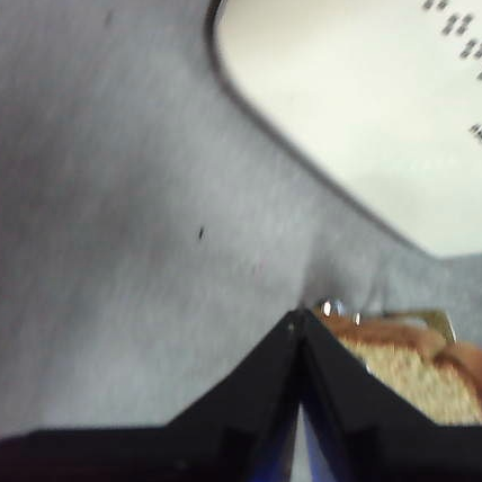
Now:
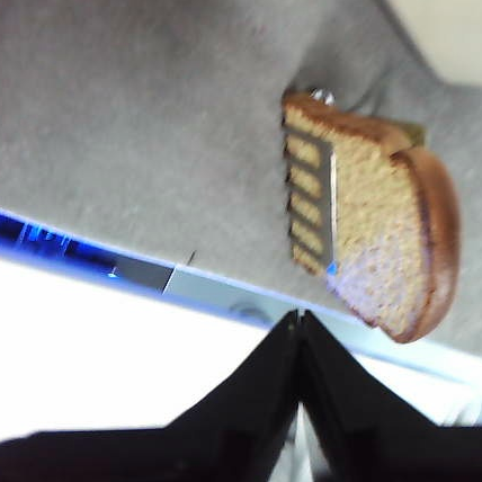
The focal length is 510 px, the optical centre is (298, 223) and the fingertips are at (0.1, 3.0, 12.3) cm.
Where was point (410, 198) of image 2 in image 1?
[470, 400]
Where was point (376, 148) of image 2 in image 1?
[414, 353]
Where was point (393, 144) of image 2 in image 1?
[430, 346]
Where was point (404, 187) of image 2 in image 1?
[460, 390]
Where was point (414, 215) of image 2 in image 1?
out of view
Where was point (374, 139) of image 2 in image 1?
[408, 344]
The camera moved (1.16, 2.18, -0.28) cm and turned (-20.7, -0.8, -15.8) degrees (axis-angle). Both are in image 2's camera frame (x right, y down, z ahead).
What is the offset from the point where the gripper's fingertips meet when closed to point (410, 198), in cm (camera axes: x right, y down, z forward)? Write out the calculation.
Match in image 1: (470, 400)
Lens distortion: small
Corrected for the turn = (470, 400) rotated by (20.7, 0.8, 15.8) degrees = (439, 249)
Disparity in y = 249 - 198 = 51 px
Pixels from centre = 249 - 223 = 26 px
Depth = (focal length · move down - pixels from centre · move ahead) / disparity = (510 · 2.18 - 26 · (-0.28)) / 51 = (1111.8 - (-7.28)) / 51 = 1119.08 / 51 = 21.9 cm
Right of the camera = (x - centre x) · depth / focal length = (410 - 298) · 21.9 / 510 = 4.8 cm
Down from the camera = (y - centre y) · depth / focal length = (198 - 223) · 21.9 / 510 = -1.1 cm
From the fingertips = (right, down, depth) - fingertips = (4.8, -1.1, 21.9) - (0.1, 3.0, 12.3) = (4.7, -4.1, 9.6) cm
Between the fingers? no
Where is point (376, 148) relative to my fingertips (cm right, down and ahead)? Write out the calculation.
Match in image 1: (414, 353)
Lens distortion: small
Corrected for the turn = (414, 353) rotated by (20.7, 0.8, 15.8) degrees = (404, 195)
Disparity in y = 195 - 148 = 47 px
Pixels from centre = 195 - 223 = -28 px
Depth = (focal length · move down - pixels from centre · move ahead) / disparity = (510 · 2.18 - (-28) · (-0.28)) / 47 = (1111.8 - 7.84) / 47 = 1103.96 / 47 = 23.5 cm
Right of the camera = (x - centre x) · depth / focal length = (376 - 298) · 23.5 / 510 = 3.6 cm
Down from the camera = (y - centre y) · depth / focal length = (148 - 223) · 23.5 / 510 = -3.5 cm
From the fingertips = (right, down, depth) - fingertips = (3.6, -3.5, 23.5) - (0.1, 3.0, 12.3) = (3.5, -6.5, 11.2) cm
Between the fingers? no
